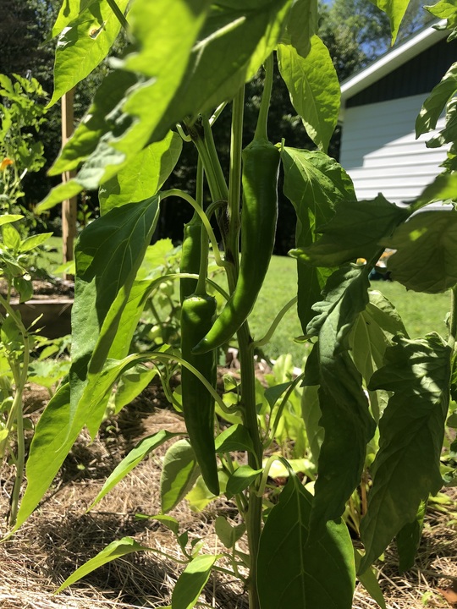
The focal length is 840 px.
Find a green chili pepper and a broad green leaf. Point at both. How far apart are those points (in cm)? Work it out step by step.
Green chili pepper: pixel (250, 239), depth ≈ 51.7 cm
Broad green leaf: pixel (341, 395), depth ≈ 47.6 cm
Difference in the image plane ≈ 10.5 cm
Depth difference = 51.7 − 47.6 = 4.1 cm
Straight-line distance = √(difference in the image plane² + depth difference²) = √(10.5² + 4.1²) = 11.3 cm
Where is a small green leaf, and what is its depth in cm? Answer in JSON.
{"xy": [406, 437], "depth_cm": 49.6}
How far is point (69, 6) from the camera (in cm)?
56.4
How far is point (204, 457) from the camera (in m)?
0.55
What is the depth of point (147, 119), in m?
0.41
